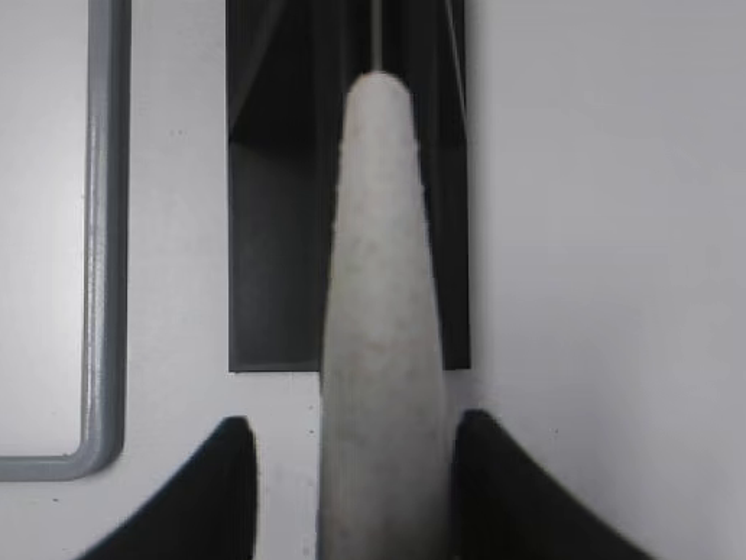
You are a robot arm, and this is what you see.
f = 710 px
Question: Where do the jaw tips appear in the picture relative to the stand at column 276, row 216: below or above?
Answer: below

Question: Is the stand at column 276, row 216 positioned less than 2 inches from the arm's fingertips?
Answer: no

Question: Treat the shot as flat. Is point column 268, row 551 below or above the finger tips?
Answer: below

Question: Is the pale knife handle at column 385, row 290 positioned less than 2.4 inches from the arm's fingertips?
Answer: yes

